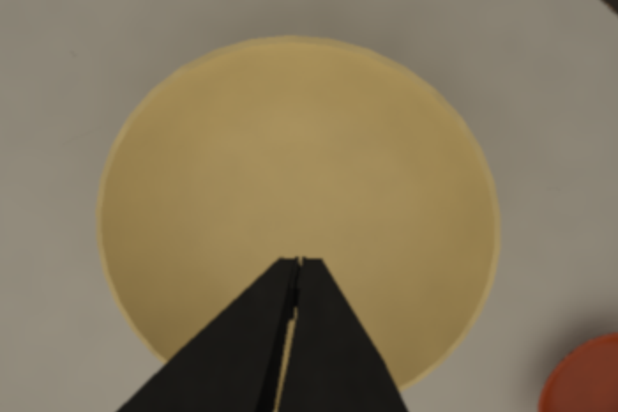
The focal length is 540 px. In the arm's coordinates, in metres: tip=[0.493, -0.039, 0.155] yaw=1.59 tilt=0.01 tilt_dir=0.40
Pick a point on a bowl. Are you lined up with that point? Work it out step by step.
Bowl: at (301, 186)
Spot straight below the gripper: (318, 159)
Error right in the image ≈ -0.009 m
Error up in the image ≈ -0.016 m
Image right, in the arm's axes = (cos(yaw), sin(yaw)) = (cos(1.59), sin(1.59)) = (-0.019, 1.000)
Image up, in the arm's axes = (-sin(yaw), cos(yaw)) = (-1.000, -0.019)
Move = error right × image right + error up × image up = -0.009 × (-0.019, 1.000) + (-0.016) × (-1.000, -0.019) = (0.016, -0.009) m
Goal = tip + move = (0.493, -0.039) + (0.016, -0.009) = (0.509, -0.048) m
Distance to move = √(0.016² + (-0.009)²) = 0.018 m
Lined up (within 0.02 m)? 0.018 < 0.02, so yes
